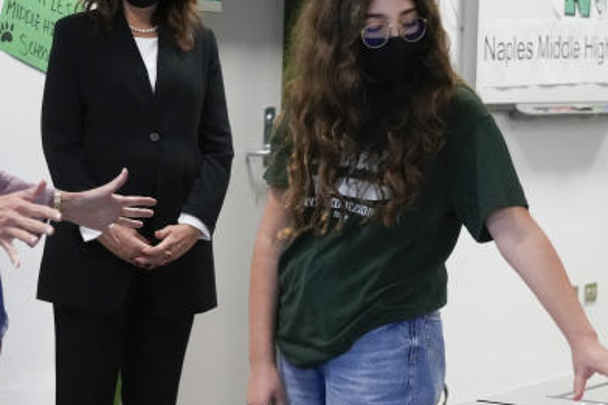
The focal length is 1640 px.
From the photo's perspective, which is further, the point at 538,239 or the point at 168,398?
the point at 168,398

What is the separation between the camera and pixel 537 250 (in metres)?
2.73

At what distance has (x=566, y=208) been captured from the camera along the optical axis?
649cm

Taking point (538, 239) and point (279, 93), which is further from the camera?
point (279, 93)

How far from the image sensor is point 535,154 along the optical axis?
6.28m

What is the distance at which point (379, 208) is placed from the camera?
108 inches

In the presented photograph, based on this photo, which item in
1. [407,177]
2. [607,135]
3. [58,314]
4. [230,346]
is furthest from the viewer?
[607,135]

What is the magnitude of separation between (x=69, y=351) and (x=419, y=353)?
46.9 inches

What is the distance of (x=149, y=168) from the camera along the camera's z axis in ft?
12.4

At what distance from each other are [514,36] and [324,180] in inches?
131

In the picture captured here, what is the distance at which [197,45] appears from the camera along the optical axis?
12.7 ft

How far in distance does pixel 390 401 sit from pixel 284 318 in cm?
24

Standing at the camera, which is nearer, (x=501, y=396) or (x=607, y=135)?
(x=501, y=396)

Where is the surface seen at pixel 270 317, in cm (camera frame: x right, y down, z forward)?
(-6, 20, 291)

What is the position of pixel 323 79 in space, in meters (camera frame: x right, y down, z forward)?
(0.03, -0.21, 2.78)

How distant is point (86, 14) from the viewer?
3.76 m

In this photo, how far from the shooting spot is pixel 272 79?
5.27m

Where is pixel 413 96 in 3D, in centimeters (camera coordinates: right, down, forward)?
(19, -18, 278)

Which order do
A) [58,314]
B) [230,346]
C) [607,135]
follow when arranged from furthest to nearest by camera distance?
[607,135]
[230,346]
[58,314]

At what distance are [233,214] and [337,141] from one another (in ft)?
7.78

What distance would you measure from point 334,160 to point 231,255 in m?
2.37

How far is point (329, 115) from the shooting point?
2793 millimetres

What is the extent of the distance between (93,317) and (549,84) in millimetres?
2949
